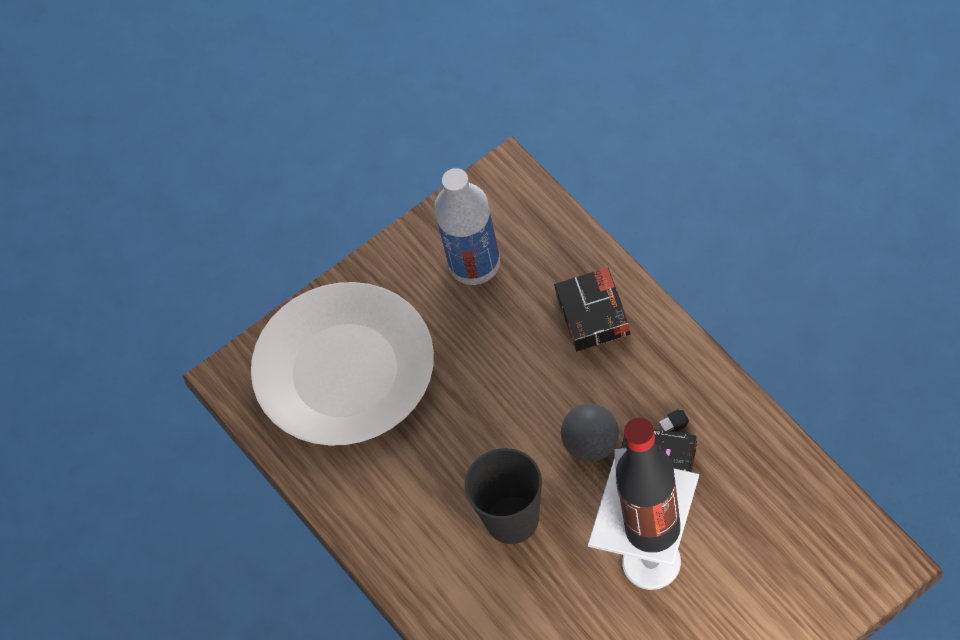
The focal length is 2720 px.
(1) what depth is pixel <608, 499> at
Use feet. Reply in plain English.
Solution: Close to 9.7 feet.
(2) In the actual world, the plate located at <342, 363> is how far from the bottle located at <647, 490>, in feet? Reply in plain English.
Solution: About 1.9 feet, straight-line.
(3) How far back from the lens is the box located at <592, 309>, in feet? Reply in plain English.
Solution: 10.5 feet from the camera.
